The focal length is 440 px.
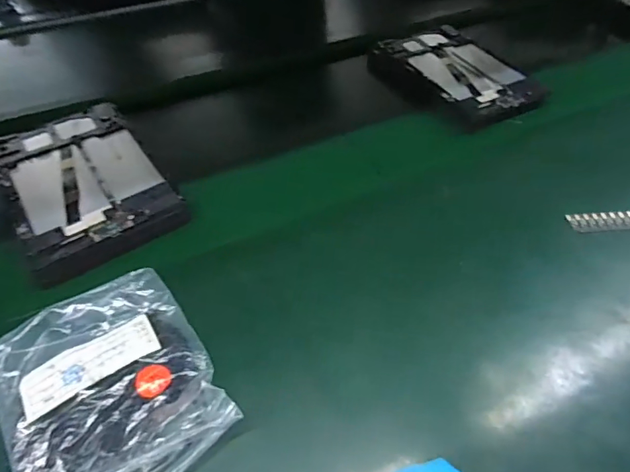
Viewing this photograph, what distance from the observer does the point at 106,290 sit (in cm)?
40.1

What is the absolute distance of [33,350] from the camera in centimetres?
37.3

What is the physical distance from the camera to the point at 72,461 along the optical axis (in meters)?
0.333

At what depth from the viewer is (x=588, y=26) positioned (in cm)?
102.7

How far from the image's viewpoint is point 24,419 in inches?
13.60

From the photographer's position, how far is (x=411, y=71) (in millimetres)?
646

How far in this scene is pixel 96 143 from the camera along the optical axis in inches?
21.77

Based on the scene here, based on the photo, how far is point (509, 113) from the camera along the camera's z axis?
1.873 feet

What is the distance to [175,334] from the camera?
1.244 feet

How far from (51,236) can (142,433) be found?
0.739 ft

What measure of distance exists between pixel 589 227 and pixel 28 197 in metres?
0.599

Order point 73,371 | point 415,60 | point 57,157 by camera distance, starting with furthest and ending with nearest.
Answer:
point 415,60 → point 57,157 → point 73,371

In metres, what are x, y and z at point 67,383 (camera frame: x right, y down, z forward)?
(-0.185, 0.110, 0.354)

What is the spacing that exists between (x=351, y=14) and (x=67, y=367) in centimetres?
99.0

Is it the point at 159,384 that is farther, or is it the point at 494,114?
the point at 494,114

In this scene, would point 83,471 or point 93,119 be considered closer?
point 83,471

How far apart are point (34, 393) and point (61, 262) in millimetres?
129

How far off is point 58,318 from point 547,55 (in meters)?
1.222

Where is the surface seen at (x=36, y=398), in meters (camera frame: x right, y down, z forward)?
(-0.206, 0.120, 0.352)

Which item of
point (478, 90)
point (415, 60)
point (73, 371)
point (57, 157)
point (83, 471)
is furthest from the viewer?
point (415, 60)

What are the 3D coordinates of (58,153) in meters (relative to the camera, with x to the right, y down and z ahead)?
(-0.301, -0.099, 0.540)

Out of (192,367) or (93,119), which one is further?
(93,119)

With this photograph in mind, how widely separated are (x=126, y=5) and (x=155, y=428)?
862mm
